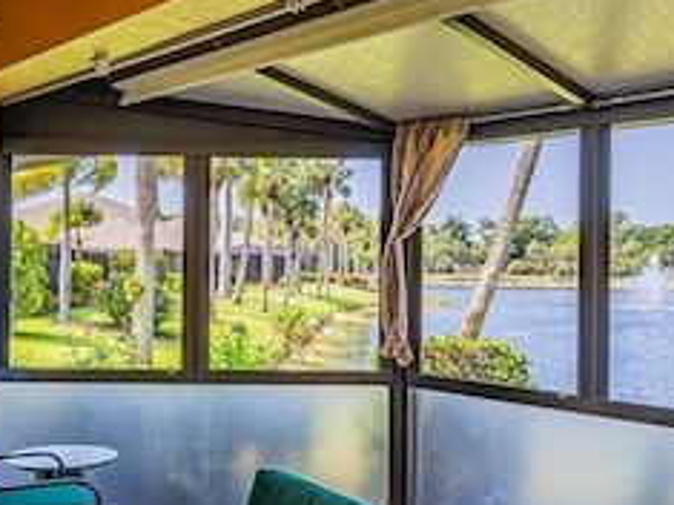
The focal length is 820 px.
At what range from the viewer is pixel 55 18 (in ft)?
10.3

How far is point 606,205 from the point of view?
3743 mm

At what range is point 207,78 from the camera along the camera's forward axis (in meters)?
3.52

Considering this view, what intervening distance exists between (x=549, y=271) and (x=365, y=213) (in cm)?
110

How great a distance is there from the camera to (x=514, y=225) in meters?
4.10

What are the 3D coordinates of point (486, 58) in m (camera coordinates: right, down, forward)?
(0.62, -0.80, 3.42)

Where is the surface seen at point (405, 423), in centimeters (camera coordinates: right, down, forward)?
(37, 92, 443)

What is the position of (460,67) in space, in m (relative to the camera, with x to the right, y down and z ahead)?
(0.53, -0.80, 3.56)

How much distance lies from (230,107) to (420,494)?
2.34 m

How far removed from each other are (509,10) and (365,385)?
2262mm

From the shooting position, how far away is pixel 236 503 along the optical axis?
4.46 meters

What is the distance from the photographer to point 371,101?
4.20 meters

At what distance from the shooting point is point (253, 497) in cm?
227

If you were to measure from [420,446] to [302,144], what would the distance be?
1759mm

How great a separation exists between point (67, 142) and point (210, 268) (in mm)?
1035

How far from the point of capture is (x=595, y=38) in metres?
3.10

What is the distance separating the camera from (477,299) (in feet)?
13.9

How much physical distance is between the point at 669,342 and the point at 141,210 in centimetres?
275
